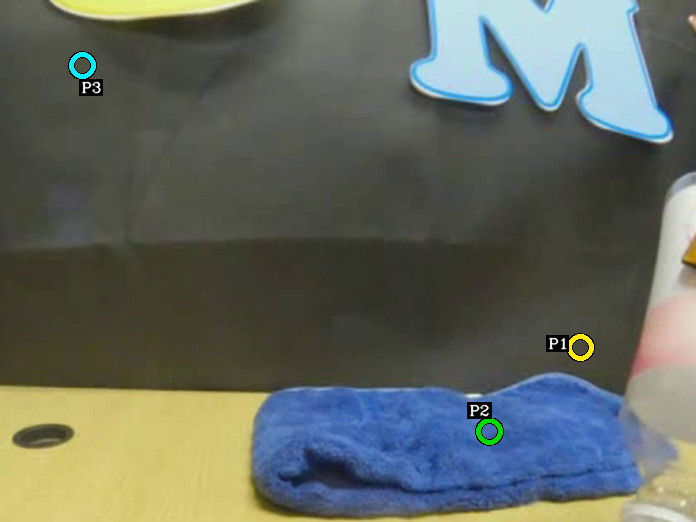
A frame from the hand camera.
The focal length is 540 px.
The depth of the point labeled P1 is 61.9 centimeters.
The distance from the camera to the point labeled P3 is 51.1 centimeters.
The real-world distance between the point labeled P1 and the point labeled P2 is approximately 28.6 centimeters.
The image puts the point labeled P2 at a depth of 40.0 centimeters.
